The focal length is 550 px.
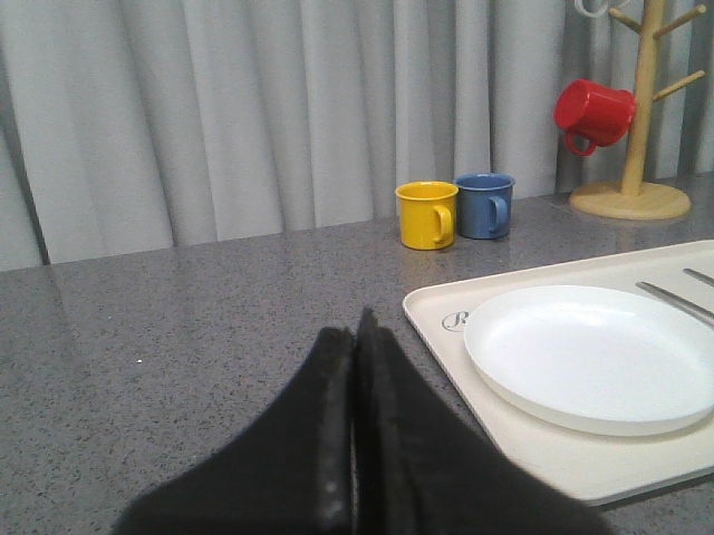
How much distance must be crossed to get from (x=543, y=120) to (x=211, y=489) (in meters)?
0.81

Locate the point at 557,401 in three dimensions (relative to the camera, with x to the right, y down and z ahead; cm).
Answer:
(13.7, 11.0, 38.0)

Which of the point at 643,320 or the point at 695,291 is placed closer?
the point at 643,320

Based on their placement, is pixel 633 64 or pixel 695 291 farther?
pixel 633 64

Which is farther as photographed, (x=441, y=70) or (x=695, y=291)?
(x=441, y=70)

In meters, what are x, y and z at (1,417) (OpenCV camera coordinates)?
(-0.268, 0.132, 0.415)

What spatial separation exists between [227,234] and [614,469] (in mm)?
555

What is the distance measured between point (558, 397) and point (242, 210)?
48.6 cm

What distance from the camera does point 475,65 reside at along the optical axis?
0.74 metres

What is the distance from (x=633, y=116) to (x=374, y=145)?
0.33 meters

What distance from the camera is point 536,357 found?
431 millimetres

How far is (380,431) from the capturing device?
0.263 feet

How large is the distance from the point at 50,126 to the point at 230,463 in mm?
697

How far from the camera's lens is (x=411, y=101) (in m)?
0.73

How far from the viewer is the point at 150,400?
1.381ft

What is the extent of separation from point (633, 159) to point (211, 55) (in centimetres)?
56.4

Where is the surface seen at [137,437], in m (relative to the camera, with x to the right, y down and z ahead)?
(-0.153, 0.136, 0.383)

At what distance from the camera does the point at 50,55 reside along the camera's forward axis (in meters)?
0.62

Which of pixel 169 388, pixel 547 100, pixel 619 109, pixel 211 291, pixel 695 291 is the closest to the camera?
pixel 169 388

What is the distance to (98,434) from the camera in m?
0.39

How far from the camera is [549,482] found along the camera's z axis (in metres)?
0.32

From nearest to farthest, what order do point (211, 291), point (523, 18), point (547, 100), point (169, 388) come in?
point (169, 388) < point (211, 291) < point (523, 18) < point (547, 100)

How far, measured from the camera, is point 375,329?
11.6cm
